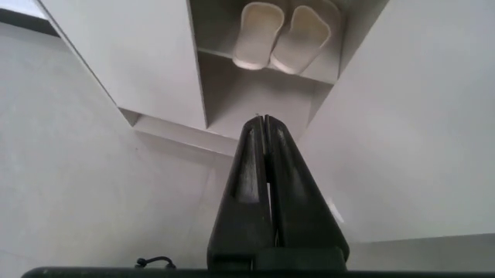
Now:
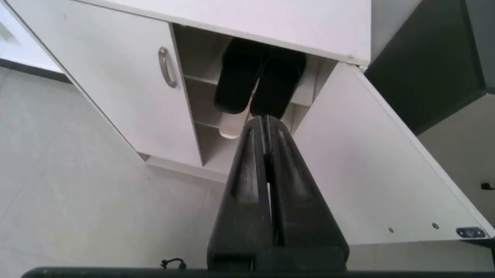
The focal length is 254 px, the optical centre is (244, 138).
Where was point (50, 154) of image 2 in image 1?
[14, 114]
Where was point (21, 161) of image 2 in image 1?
out of view
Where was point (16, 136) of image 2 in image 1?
out of view
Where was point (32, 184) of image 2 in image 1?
out of view
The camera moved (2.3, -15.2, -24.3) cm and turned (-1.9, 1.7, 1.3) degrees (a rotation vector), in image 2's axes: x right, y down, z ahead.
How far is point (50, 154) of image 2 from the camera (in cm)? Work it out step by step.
Match in image 1: (14, 114)
Lens distortion: small
Without the rotation = (14, 114) rotated by (1.9, -1.7, -1.3) degrees = (-2, 110)
Parallax in x = -2 − 50 = -52 px
Pixels from centre = -2 − 244 = -246 px
Depth = (focal length × move right − pixels from centre × move ahead) ÷ parallax = (254 × 2.3 − (-246) × (-24.3)) ÷ (-52) = (584.2 − 5977.8) ÷ (-52) = -5393.6 ÷ (-52) = 103.7 cm
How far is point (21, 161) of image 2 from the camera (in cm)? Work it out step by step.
Match in image 1: out of view, so can't triangulate
Depth by eye ≈ 103.4 cm
